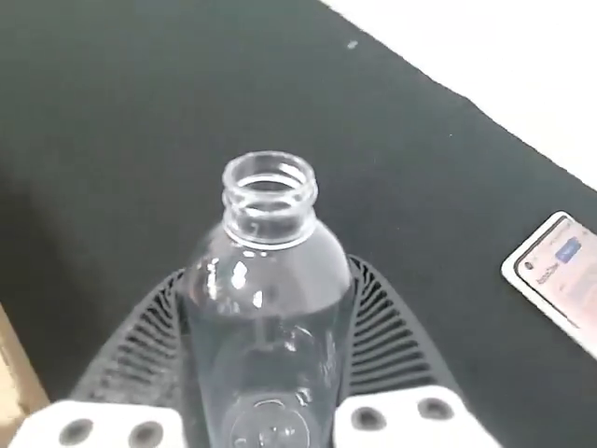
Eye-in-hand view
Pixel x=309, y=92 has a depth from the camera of 31.0 cm.
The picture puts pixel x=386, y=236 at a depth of 25.2 cm.
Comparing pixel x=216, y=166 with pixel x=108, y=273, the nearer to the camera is pixel x=108, y=273.
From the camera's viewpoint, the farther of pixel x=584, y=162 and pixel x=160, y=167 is pixel x=584, y=162.
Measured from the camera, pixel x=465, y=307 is 23.2 cm away.
